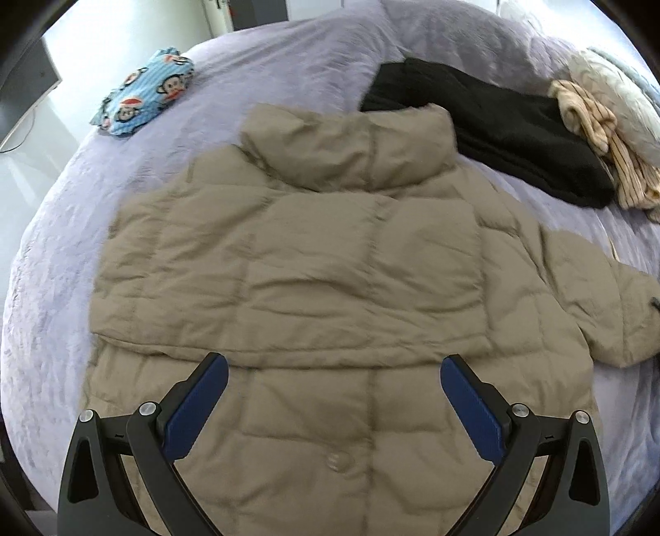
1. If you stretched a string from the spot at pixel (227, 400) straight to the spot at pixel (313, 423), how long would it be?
~0.066 m.
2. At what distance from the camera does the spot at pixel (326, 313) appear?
~0.177 m.
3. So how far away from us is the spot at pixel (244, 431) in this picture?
~0.158 m.
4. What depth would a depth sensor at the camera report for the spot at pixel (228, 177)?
~0.223 m.
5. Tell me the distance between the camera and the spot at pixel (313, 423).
~0.160 m.
